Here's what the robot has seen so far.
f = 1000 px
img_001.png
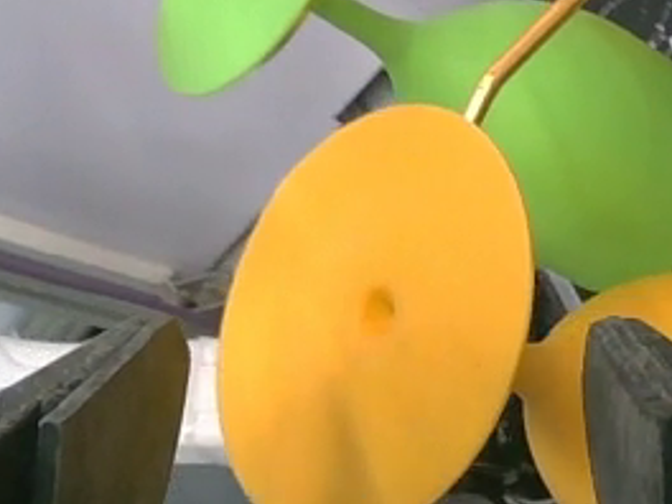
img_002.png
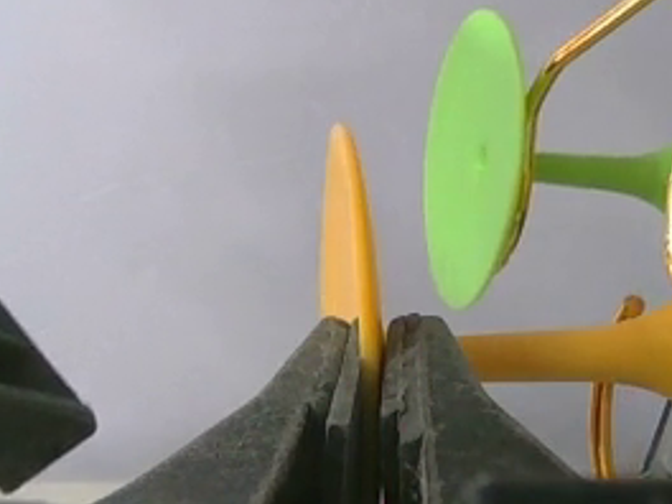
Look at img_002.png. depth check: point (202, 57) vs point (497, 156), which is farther Point (202, 57)
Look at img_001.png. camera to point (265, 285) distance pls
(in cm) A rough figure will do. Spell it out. Nineteen centimetres
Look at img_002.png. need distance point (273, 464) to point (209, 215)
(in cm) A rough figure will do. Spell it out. Fifty-two centimetres
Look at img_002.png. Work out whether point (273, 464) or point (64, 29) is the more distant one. Point (64, 29)
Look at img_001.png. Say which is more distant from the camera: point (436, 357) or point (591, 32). Point (591, 32)
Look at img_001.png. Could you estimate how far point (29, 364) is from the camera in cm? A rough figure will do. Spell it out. Forty-five centimetres
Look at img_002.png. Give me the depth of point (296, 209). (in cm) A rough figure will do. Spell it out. Sixty-one centimetres
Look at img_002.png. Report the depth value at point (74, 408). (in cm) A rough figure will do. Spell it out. Twenty-one centimetres
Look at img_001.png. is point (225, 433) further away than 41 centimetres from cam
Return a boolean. False
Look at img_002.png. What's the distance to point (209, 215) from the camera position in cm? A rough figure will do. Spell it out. Sixty centimetres
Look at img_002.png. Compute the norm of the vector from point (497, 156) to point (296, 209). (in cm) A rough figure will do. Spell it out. Thirty-seven centimetres
